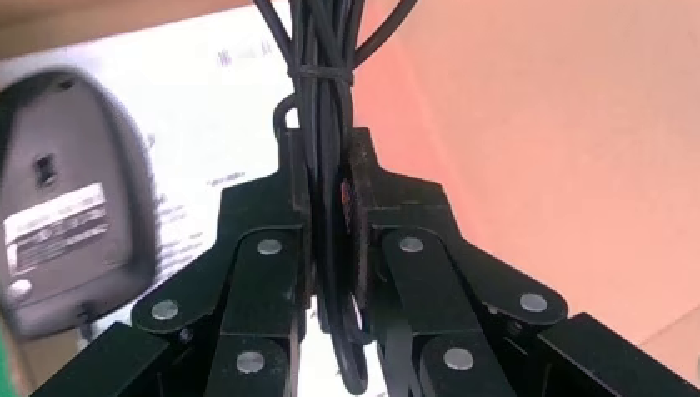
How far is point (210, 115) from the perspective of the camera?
299 millimetres

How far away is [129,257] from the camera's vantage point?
24.3cm

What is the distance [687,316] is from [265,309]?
346 mm

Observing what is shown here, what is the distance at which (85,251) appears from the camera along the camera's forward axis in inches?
9.33

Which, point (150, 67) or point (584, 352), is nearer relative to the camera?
point (584, 352)

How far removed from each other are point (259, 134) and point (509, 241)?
5.07 inches

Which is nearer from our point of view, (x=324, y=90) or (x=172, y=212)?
(x=324, y=90)

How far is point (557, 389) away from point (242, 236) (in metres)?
0.053

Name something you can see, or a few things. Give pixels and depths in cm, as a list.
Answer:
- printed paper sheet (202, 107): 29.8 cm

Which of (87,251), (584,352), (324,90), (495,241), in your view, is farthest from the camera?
(495,241)

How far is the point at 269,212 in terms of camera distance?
0.128 metres

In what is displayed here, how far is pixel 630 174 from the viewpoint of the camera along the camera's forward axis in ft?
1.308

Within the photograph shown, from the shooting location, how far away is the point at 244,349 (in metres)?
0.093

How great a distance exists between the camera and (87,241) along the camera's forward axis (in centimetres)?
23.8

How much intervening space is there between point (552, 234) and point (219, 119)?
0.172 meters

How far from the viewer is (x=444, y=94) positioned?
352mm

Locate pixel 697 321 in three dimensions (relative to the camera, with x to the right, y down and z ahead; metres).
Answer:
(0.176, 0.062, 0.394)

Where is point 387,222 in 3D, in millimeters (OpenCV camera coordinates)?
(6, 4, 124)
